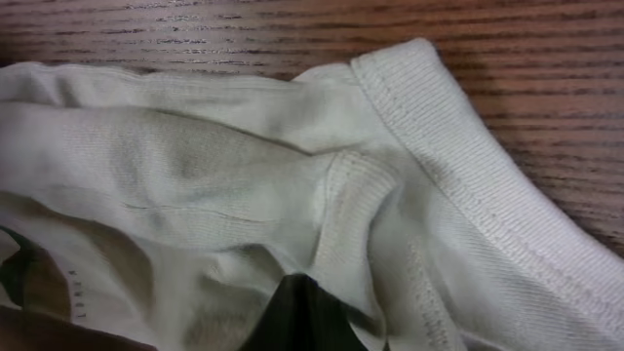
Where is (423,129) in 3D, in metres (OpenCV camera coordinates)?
(0.025, -0.010, 0.069)

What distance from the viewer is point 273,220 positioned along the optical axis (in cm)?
8.4

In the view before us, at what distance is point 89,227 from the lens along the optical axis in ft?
0.357

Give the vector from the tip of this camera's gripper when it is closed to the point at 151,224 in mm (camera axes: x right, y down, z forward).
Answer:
(-48, -19, 3)

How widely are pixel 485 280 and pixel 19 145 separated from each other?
0.467ft

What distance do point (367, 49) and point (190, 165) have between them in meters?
0.054

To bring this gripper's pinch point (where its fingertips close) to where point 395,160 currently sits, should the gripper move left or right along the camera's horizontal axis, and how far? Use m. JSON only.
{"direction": "right", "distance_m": 0.020}

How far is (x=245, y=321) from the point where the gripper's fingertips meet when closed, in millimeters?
24

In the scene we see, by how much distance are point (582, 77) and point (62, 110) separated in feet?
0.442

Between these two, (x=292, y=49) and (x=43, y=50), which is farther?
(x=43, y=50)

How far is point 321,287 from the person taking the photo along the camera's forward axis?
0.083 metres

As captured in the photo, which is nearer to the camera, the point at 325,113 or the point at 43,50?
the point at 325,113

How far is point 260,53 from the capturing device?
81 millimetres

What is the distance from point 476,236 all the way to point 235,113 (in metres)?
0.066

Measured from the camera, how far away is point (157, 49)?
0.292 ft

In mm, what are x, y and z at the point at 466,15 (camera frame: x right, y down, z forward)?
(33, -34, 66)

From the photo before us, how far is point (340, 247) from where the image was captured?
77mm

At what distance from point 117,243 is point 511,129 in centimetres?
12.2

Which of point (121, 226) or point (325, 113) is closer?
point (325, 113)

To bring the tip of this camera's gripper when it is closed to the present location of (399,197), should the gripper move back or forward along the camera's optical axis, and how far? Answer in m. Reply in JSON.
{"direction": "back", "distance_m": 0.020}

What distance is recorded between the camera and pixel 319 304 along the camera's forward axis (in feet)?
0.236

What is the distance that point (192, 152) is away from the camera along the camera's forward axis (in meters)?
0.085

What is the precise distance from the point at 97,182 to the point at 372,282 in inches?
3.36

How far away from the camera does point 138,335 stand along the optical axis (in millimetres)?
117

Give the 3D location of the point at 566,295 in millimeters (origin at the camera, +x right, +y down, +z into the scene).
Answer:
(57, 27, 69)
